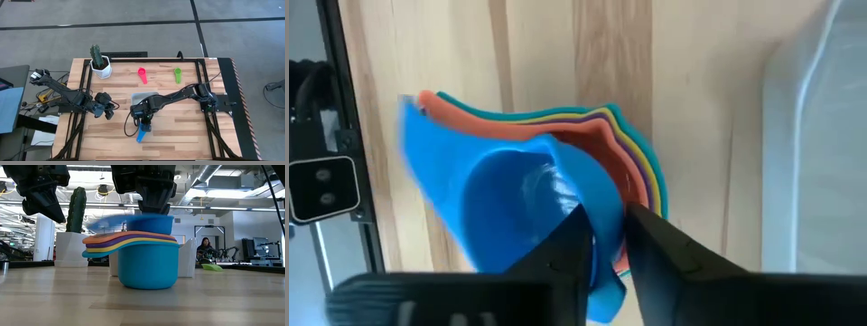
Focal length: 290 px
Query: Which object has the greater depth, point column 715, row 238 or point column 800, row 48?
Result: point column 715, row 238
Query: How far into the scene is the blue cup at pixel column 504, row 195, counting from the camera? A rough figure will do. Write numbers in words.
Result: thirteen centimetres
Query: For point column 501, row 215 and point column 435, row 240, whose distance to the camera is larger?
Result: point column 435, row 240
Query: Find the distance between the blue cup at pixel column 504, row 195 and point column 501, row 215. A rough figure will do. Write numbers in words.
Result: one centimetre
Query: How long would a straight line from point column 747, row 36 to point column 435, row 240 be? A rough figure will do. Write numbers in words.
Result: twenty-five centimetres
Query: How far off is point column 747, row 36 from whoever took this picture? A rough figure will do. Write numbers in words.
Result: fifteen centimetres
